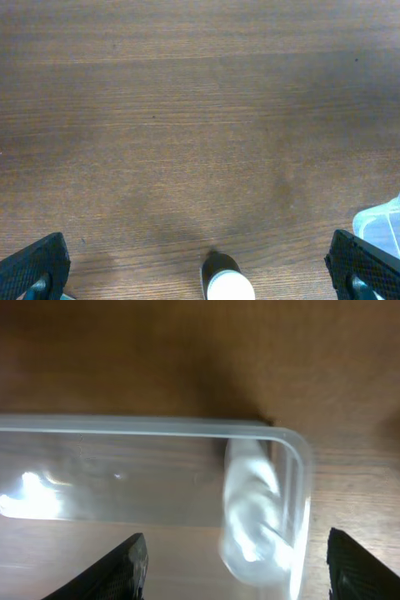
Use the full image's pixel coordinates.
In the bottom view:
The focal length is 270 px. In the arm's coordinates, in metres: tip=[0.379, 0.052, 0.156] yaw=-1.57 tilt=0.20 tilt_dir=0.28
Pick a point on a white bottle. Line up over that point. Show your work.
White bottle: at (249, 507)
Spot straight below the gripper: (232, 489)
Gap right in the picture: about 0.009 m
Gap up in the picture: about -0.007 m
Picture right, in the arm's axes = (cos(yaw), sin(yaw)) = (cos(-1.57), sin(-1.57)) = (0.001, -1.000)
Picture up, in the arm's axes = (-sin(yaw), cos(yaw)) = (1.000, 0.001)
Move = gap right * picture right + gap up * picture up = 0.009 * (0.001, -1.000) + (-0.007) * (1.000, 0.001) = (-0.007, -0.009) m
Target = tip + move = (0.379, 0.052) + (-0.007, -0.009) = (0.372, 0.043) m
Distance to move = sqrt((-0.007)^2 + (-0.009)^2) = 0.011 m
Lined up before the move (within 0.02 m)? 0.011 < 0.02, so yes
